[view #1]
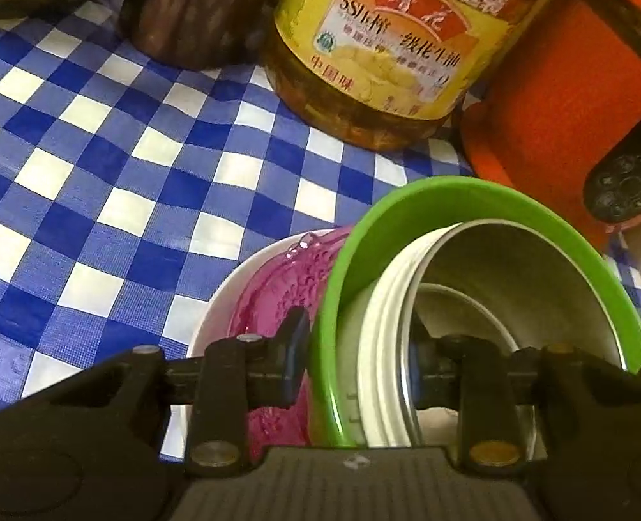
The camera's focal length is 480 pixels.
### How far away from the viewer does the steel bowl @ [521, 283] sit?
0.183 meters

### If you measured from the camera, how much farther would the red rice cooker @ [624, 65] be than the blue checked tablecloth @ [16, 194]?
0.047 meters

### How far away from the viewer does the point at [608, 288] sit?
0.168 meters

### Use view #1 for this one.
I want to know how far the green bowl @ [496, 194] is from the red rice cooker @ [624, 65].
0.206 meters

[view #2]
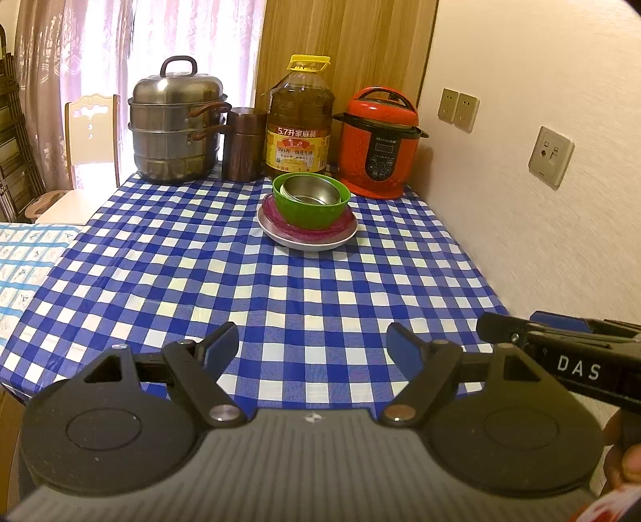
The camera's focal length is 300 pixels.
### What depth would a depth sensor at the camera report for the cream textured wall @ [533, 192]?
0.428 meters

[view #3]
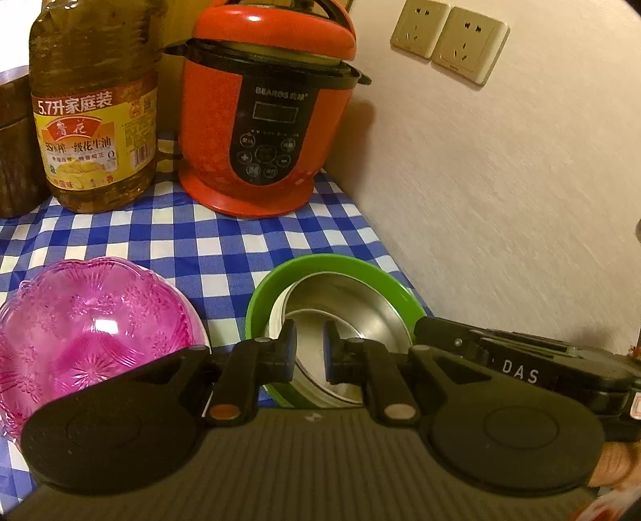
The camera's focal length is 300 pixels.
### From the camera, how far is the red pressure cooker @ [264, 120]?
0.274 meters

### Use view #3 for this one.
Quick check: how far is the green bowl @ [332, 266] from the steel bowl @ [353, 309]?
0.040 meters

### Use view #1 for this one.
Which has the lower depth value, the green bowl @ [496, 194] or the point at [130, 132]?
the green bowl @ [496, 194]

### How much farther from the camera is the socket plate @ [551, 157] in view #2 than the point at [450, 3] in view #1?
0.121 meters

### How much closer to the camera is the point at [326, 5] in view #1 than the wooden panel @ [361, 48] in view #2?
0.445 meters

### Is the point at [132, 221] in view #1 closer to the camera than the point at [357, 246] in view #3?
yes

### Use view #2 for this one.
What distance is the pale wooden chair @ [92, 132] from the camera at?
1.197 meters

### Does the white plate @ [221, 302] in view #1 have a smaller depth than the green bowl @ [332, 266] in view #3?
yes

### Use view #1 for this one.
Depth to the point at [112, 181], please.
0.256 meters

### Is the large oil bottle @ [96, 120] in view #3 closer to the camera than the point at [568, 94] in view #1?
yes

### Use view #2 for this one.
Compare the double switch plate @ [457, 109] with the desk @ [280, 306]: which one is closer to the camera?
the desk

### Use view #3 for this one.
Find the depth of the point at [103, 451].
0.038 meters

